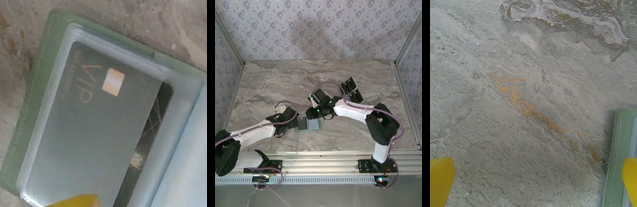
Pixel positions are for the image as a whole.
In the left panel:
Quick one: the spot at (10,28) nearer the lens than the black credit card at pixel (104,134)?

no

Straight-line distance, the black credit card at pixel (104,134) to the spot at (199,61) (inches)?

approx. 2.2 in

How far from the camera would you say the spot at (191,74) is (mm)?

approx. 150 mm

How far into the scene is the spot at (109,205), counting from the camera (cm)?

approx. 17.0 cm

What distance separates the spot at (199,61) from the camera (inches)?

approx. 5.9 in

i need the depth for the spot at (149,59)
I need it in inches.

approx. 6.1 in

